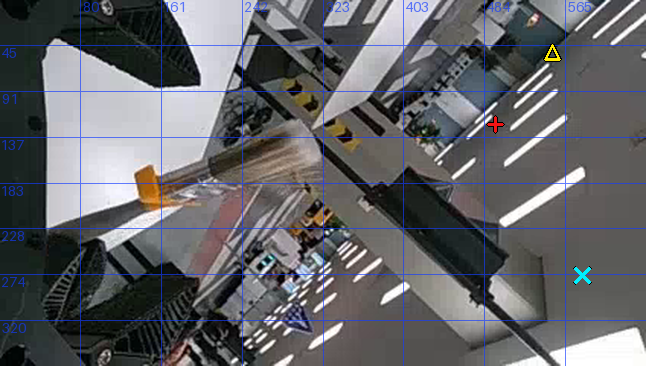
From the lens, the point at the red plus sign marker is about 10.0 metres away.
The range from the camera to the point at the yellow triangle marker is 11.2 metres.
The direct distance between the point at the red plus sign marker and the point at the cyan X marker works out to 8.6 metres.
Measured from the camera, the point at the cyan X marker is 2.5 metres away.
